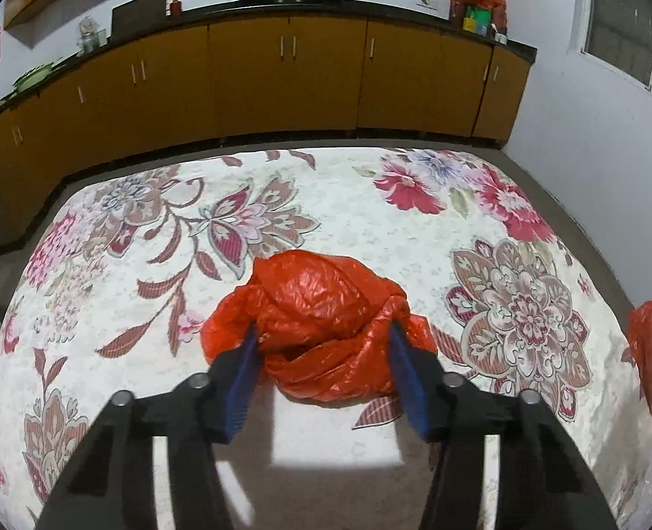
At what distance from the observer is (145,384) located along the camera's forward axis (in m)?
0.113

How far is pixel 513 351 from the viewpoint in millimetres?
133

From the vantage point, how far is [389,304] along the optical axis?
0.108m

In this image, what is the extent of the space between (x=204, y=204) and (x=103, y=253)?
0.096 m

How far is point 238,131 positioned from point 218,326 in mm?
1455

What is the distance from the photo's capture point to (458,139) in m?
1.561

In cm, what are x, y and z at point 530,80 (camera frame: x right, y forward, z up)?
(135.8, 114.0, 121.5)

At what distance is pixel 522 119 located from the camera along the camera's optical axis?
135.1cm

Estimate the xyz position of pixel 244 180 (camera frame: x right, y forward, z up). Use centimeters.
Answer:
(-7.1, 22.5, 7.3)

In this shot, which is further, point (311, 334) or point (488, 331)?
point (488, 331)

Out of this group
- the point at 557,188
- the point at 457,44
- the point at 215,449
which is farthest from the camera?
the point at 557,188

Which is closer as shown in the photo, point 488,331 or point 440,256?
point 488,331

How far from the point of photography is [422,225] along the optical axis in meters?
0.201

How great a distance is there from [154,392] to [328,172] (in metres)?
0.213

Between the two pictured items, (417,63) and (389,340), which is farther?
(417,63)

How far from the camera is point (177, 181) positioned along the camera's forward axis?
0.731 ft

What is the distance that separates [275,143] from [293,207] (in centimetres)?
134.3

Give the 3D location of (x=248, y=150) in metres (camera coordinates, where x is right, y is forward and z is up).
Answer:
(-0.406, 1.328, 0.601)

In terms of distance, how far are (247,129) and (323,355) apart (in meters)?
1.475

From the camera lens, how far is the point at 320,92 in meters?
1.215

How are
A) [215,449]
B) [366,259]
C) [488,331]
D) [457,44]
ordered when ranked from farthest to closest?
[457,44]
[366,259]
[488,331]
[215,449]

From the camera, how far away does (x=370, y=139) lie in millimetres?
1454

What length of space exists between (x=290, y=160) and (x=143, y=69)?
4.517ft
